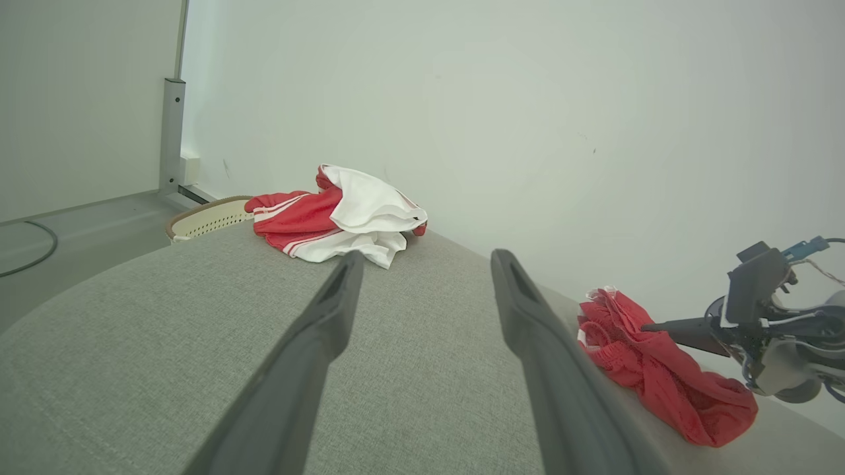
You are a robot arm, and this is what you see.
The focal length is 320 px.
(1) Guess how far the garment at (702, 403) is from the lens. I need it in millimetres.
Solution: 318 mm.
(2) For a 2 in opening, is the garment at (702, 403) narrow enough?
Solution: No.
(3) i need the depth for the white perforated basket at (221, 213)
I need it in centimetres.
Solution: 80.6 cm.
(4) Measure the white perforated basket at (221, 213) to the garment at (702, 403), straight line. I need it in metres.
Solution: 0.955 m.
